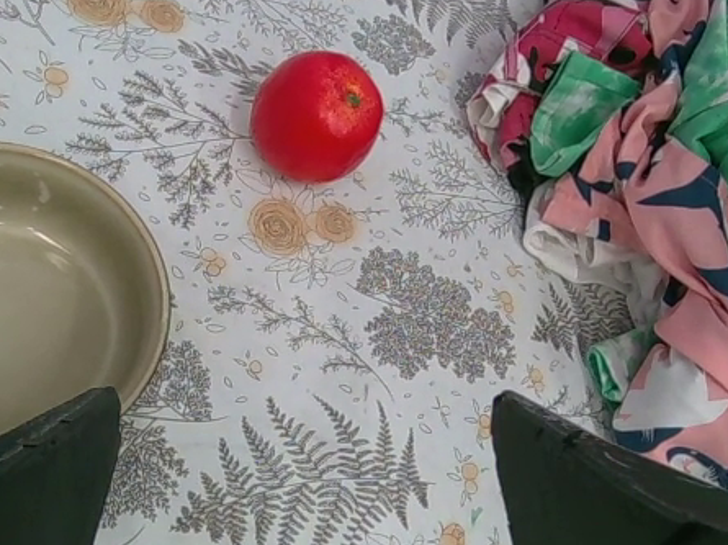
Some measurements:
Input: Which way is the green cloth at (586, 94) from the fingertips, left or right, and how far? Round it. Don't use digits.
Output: right eight inches
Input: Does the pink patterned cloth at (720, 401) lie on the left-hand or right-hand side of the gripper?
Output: right
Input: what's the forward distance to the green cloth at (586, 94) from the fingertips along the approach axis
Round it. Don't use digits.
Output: fourteen inches
